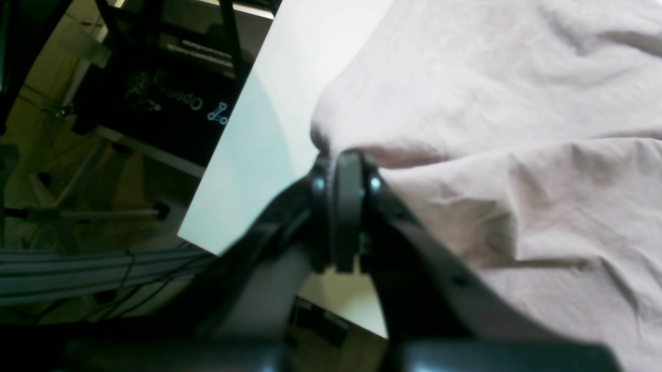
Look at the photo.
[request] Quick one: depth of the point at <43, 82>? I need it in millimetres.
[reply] Roughly 1385 mm from the viewpoint.
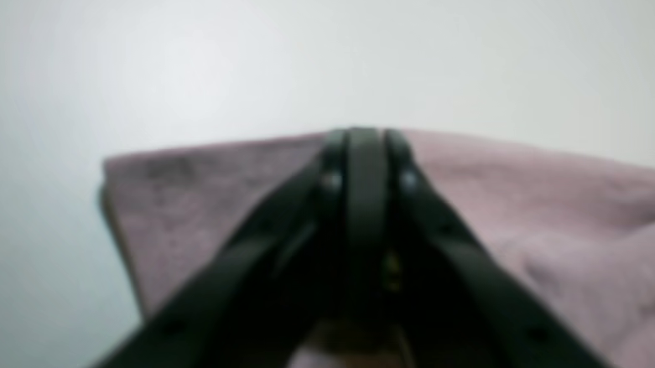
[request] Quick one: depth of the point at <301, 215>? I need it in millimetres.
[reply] Roughly 92 mm from the viewpoint.
